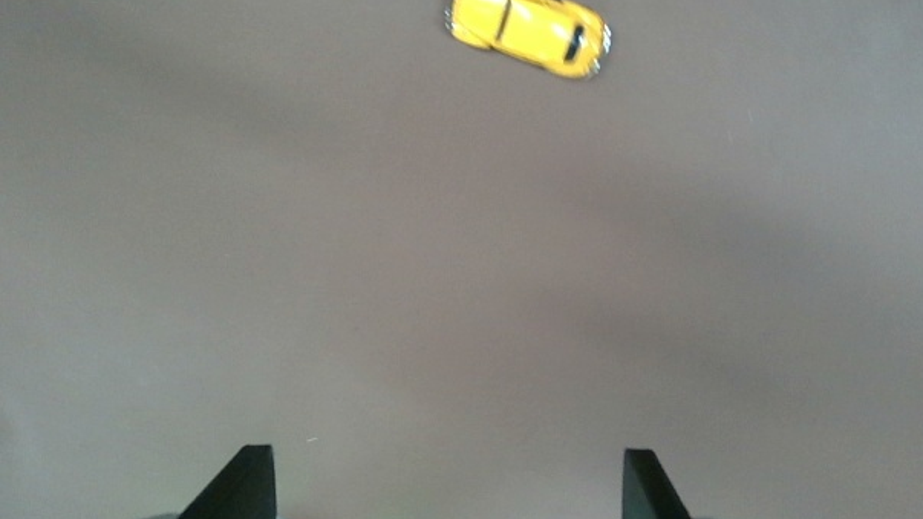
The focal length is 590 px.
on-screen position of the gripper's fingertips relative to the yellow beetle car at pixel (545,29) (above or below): below
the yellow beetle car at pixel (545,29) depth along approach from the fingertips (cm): 25
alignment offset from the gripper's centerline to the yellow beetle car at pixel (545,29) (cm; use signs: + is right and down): [+5, -17]
